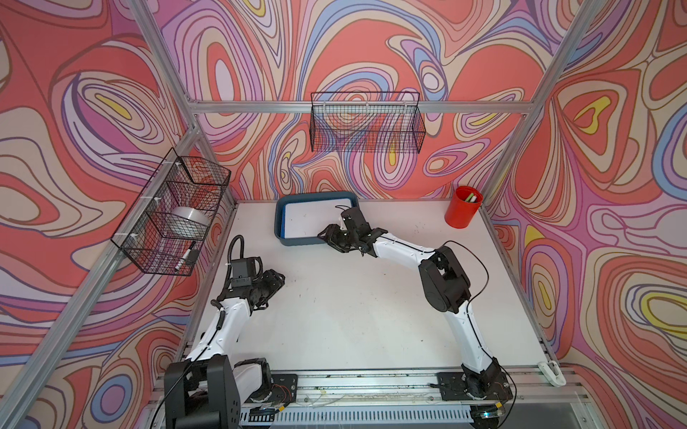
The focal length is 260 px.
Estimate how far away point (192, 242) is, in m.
0.764
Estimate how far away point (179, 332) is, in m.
0.875
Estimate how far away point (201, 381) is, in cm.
43.9
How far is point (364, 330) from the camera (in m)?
0.863
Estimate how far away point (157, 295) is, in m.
0.784
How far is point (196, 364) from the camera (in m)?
0.433
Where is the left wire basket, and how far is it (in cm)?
(167, 224), 71.6 cm
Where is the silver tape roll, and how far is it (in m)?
(193, 220), 0.708 m
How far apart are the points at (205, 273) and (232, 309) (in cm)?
57.4
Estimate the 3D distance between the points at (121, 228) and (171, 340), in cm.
40.3
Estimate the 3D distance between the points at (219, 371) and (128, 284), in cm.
46.4
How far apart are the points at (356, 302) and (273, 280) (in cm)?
30.3
